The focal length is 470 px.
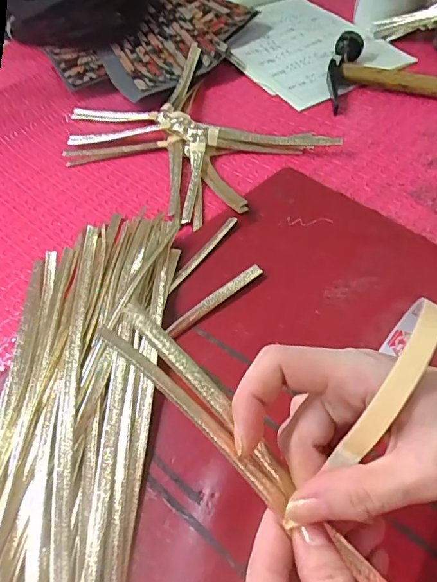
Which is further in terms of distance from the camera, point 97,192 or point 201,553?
point 97,192

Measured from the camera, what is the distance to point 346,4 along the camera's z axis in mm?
715

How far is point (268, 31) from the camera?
68.5 cm

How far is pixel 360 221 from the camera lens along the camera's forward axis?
0.410 m

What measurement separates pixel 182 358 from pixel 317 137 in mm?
379

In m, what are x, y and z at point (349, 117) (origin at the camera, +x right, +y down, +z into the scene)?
(0.151, -0.200, 0.539)

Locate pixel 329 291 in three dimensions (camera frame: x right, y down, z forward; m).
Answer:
(0.086, 0.001, 0.362)

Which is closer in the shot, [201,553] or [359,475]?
[359,475]

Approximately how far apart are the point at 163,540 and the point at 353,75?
21.18 inches

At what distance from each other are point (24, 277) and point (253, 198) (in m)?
0.220

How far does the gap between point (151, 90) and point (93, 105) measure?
0.258ft

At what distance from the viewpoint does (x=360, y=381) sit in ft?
0.580

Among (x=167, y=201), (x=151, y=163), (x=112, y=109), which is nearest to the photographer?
(x=167, y=201)

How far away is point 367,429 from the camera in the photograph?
7.10 inches

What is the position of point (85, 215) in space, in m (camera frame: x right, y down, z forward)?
(-0.132, -0.075, 0.464)

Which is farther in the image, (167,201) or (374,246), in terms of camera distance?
(167,201)

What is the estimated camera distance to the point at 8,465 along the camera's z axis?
27.2 centimetres

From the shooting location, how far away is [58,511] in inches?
9.79

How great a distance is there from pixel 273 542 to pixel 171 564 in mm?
107

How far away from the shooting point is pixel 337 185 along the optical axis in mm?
465

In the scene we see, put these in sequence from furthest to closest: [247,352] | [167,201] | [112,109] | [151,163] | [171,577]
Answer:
[112,109] → [151,163] → [167,201] → [247,352] → [171,577]

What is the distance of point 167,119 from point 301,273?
0.264 m

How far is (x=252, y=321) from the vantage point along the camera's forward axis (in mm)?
348
